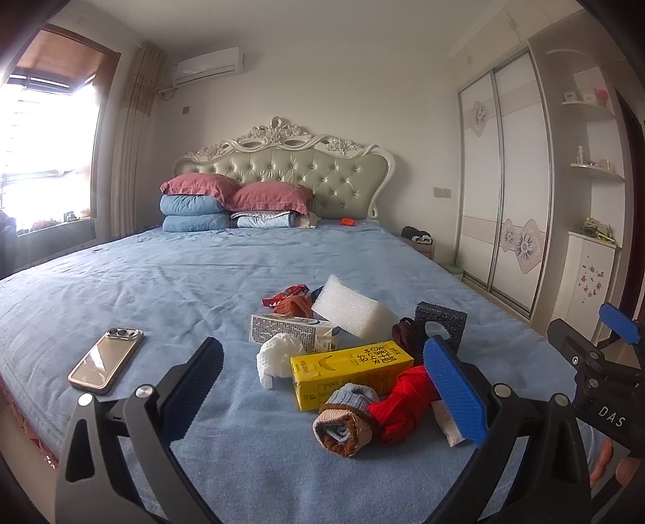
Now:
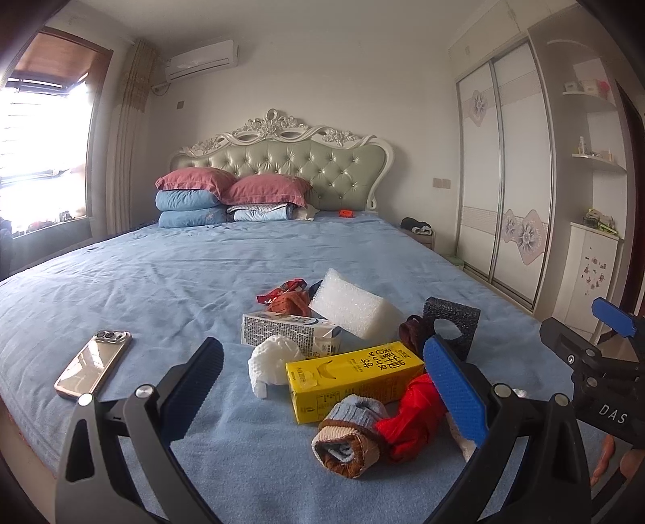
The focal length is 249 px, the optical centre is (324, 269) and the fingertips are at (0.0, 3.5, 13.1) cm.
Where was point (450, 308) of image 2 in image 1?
[439, 311]
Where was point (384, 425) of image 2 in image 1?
[375, 408]
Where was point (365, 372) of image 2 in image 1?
[361, 365]
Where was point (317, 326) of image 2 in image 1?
[319, 326]
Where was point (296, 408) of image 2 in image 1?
[299, 397]
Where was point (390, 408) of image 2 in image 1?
[382, 399]
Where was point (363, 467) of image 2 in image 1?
[358, 445]
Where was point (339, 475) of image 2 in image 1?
[336, 454]
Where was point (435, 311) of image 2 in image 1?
[425, 314]
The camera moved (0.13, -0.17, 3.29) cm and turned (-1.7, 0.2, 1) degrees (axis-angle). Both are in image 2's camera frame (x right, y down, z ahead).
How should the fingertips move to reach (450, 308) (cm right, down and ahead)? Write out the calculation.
In image 1: (439, 311)
Lens distortion: too large to triangulate
Estimated depth ≈ 24.8 cm
Right of the camera ≈ 13.9 cm
Down from the camera ≈ 4.3 cm
Offset = (right, down, depth) − fingertips = (13.9, 4.3, 24.8) − (0.0, 3.5, 13.1) = (13.9, 0.8, 11.7) cm
Would the fingertips close on that exact spot? no
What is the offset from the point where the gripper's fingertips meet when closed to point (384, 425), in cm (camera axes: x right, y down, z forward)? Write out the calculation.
In image 1: (375, 408)
Lens distortion: too large to triangulate
Estimated depth ≈ 13.3 cm
Right of the camera ≈ 3.9 cm
Down from the camera ≈ 10.0 cm
Offset = (right, down, depth) − fingertips = (3.9, 10.0, 13.3) − (0.0, 3.5, 13.1) = (3.9, 6.5, 0.2) cm
Would the fingertips close on that exact spot? no
